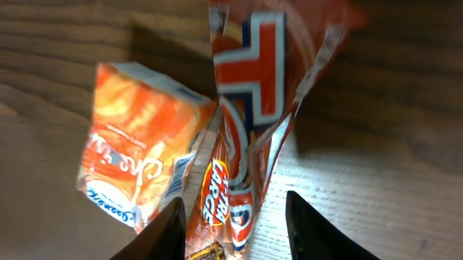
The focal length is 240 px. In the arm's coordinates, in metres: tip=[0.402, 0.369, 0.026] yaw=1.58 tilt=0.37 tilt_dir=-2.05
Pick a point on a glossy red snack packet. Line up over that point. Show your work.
Glossy red snack packet: pixel (277, 37)
Where the gripper would land: (228, 215)
Gap right in the image ~ 0.017 m
Gap up in the image ~ 0.066 m
Image right, in the arm's axes = (cos(yaw), sin(yaw)) = (cos(1.58), sin(1.58)) = (-0.009, 1.000)
Image up, in the arm's axes = (-sin(yaw), cos(yaw)) = (-1.000, -0.009)
Move = gap right * image right + gap up * image up = 0.017 * (-0.009, 1.000) + 0.066 * (-1.000, -0.009) = (-0.066, 0.016) m
New position = tip + move = (0.402, 0.369) + (-0.066, 0.016) = (0.336, 0.385) m
Length of the move = sqrt((-0.066)**2 + 0.016**2) = 0.068 m
Lined up before moving (within 0.02 m)? 0.068 >= 0.02, so no
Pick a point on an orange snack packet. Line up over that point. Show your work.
Orange snack packet: pixel (152, 116)
Where the gripper would land: (228, 215)
Gap right in the image ~ -0.032 m
Gap up in the image ~ 0.038 m
Image right, in the arm's axes = (cos(yaw), sin(yaw)) = (cos(1.58), sin(1.58)) = (-0.009, 1.000)
Image up, in the arm's axes = (-sin(yaw), cos(yaw)) = (-1.000, -0.009)
Move = gap right * image right + gap up * image up = -0.032 * (-0.009, 1.000) + 0.038 * (-1.000, -0.009) = (-0.038, -0.032) m
New position = tip + move = (0.402, 0.369) + (-0.038, -0.032) = (0.364, 0.337) m
Length of the move = sqrt((-0.038)**2 + (-0.032)**2) = 0.050 m
Lined up before moving (within 0.02 m)? 0.050 >= 0.02, so no
